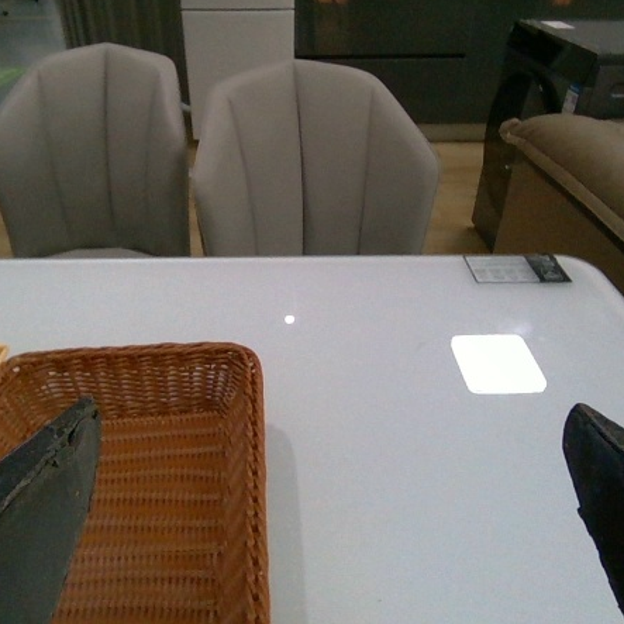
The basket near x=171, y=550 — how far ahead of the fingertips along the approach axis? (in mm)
188 millimeters.
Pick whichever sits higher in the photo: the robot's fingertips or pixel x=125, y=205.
Pixel x=125, y=205.
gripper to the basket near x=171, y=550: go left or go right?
Left.
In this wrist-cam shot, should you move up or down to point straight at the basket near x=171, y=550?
Down.
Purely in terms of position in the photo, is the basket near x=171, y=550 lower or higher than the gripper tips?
Lower.
